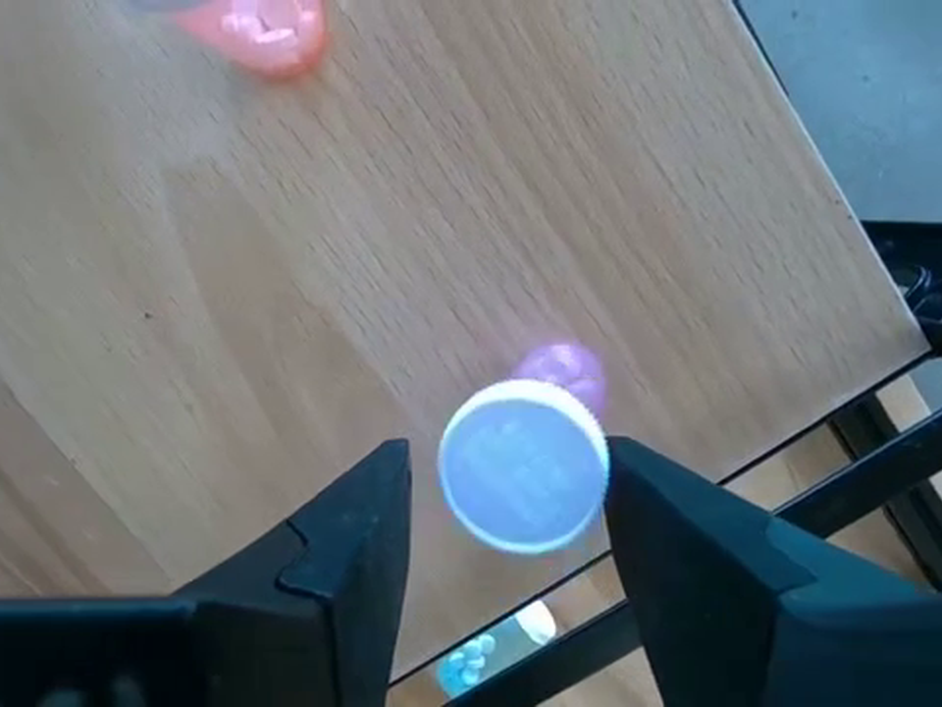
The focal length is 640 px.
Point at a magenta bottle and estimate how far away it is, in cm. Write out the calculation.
Pixel: (526, 466)
Opposite edges: (440, 449), (607, 449)
Apparent size = 607 − 440 = 167 px
True size ≈ 2.4 cm
Depth = focal length × true size ÷ apparent size = 640 × 2.4 ÷ 167 = 9.2 cm
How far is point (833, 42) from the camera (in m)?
1.029
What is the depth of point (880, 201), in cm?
107.4
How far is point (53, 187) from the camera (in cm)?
15.2
